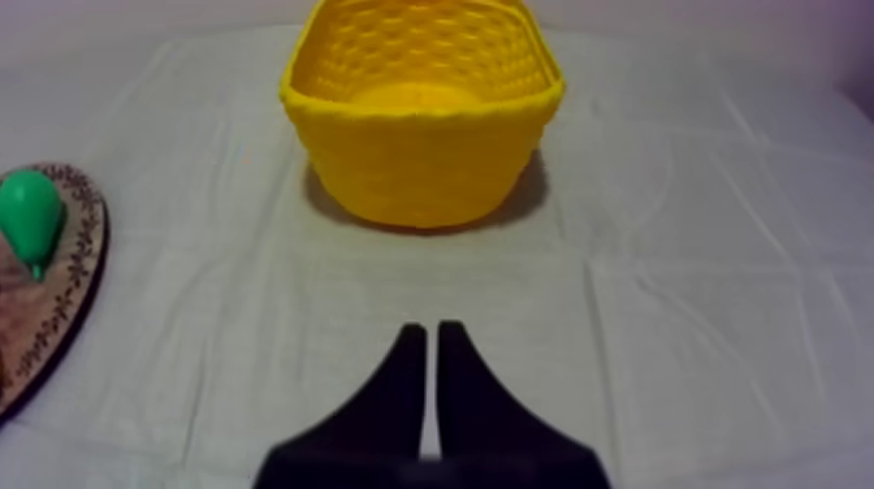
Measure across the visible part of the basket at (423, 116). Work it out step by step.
Physical size: about 15.5 cm
Edge pixels: (288, 115), (553, 115)
Size in pixels = 553 - 288 = 265 px
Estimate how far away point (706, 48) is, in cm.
56.9
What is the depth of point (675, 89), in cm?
49.1
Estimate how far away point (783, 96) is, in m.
0.517
